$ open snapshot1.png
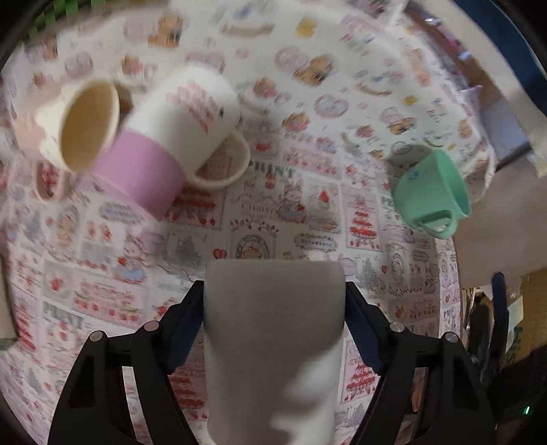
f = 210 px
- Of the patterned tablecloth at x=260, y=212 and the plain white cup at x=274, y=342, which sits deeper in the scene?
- The patterned tablecloth is farther.
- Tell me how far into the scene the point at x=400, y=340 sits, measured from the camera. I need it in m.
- About 0.061 m from the camera.
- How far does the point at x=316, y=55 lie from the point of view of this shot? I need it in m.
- Looks like 0.127 m.
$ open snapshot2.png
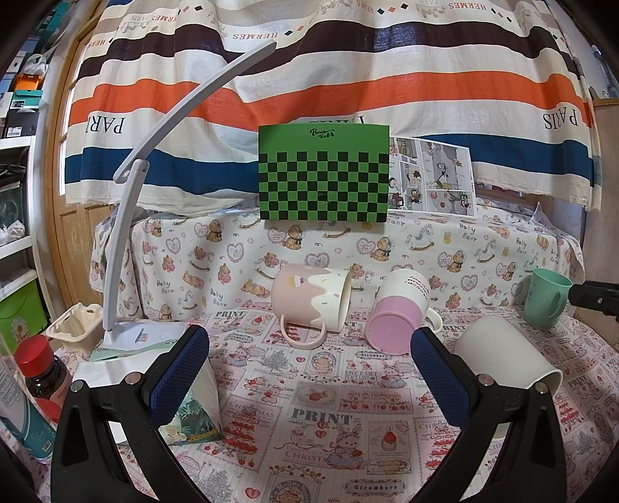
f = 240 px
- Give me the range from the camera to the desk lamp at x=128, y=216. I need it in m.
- About 0.194 m from the camera.
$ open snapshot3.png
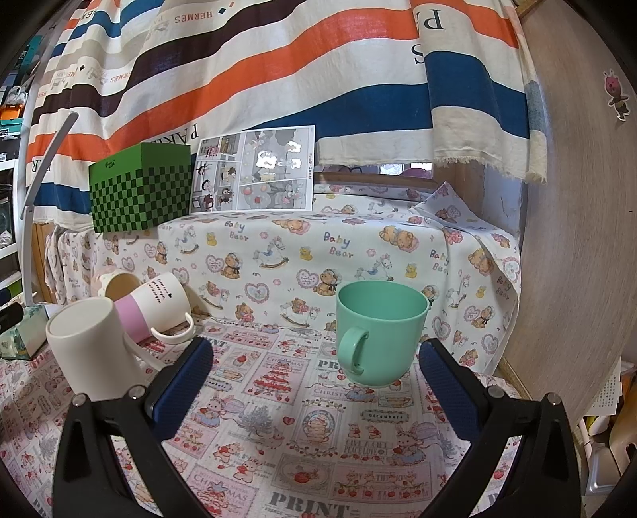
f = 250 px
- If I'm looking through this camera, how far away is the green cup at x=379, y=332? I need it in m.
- It's about 0.191 m away.
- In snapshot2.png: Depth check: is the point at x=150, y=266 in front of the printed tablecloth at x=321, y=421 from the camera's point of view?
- No
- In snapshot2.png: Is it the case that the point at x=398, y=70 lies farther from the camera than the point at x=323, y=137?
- Yes
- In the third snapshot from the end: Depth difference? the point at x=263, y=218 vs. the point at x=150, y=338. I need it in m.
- Roughly 0.118 m.
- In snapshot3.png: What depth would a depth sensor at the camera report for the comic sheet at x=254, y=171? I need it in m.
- That's 0.381 m.
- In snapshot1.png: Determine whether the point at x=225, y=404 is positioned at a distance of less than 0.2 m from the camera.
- Yes
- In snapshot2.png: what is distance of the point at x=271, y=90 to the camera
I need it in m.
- Its depth is about 0.318 m.
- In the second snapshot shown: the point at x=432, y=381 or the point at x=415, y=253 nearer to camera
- Should be the point at x=432, y=381.
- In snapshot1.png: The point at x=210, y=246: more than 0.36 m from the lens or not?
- No
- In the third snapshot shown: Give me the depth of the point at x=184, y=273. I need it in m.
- Approximately 0.334 m.
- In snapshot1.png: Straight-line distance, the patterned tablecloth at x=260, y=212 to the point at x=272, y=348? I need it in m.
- ~0.119 m
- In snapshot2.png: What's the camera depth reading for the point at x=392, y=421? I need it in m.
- It's 0.165 m away.
